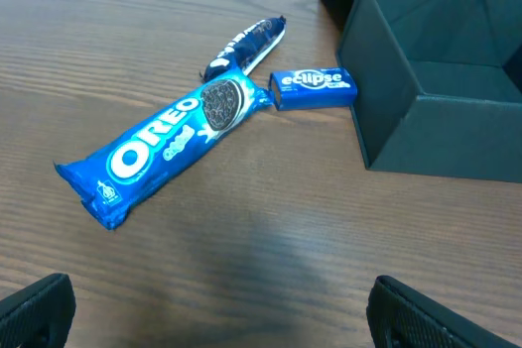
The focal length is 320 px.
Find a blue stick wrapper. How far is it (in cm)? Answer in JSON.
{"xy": [127, 170], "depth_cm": 21.6}
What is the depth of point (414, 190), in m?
0.260
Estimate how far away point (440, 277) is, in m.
0.217
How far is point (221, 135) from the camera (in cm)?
27.1
